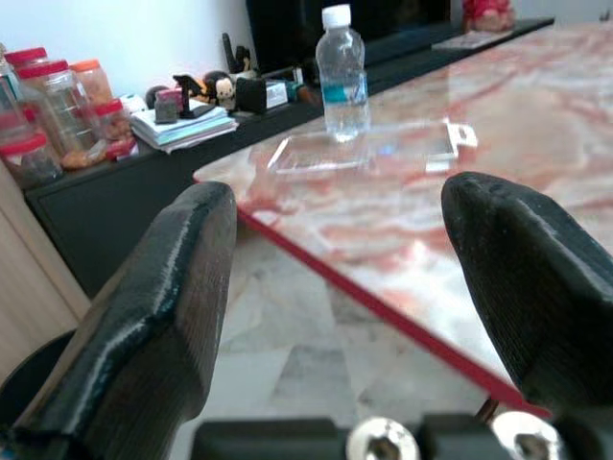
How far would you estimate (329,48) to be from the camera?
0.41m

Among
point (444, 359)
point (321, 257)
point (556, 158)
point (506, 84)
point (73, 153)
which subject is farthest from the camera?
point (73, 153)

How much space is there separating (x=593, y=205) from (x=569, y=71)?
1.197 feet

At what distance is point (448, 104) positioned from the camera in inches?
19.68

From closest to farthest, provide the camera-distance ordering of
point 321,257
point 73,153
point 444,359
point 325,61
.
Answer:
point 444,359 → point 321,257 → point 325,61 → point 73,153

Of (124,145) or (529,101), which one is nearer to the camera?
(529,101)

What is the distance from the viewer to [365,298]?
0.24 metres

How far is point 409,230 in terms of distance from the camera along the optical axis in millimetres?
280

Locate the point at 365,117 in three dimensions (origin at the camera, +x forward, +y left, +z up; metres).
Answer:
(0.449, -0.068, 0.132)

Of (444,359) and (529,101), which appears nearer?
(444,359)

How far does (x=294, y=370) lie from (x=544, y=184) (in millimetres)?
894

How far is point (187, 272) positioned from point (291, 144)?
0.40m

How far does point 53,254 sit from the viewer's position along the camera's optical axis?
948 millimetres

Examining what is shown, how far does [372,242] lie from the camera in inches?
10.87

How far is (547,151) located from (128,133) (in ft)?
3.78

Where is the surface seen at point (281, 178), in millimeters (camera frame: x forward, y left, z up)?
(400, 27, 54)

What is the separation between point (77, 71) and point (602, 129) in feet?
3.88

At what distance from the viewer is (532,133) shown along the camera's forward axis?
14.88 inches

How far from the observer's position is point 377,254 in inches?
10.34

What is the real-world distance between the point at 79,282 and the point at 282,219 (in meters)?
0.97

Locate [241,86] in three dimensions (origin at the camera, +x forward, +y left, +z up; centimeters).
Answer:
(121.4, 21.0, 45.6)

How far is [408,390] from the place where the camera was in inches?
37.28
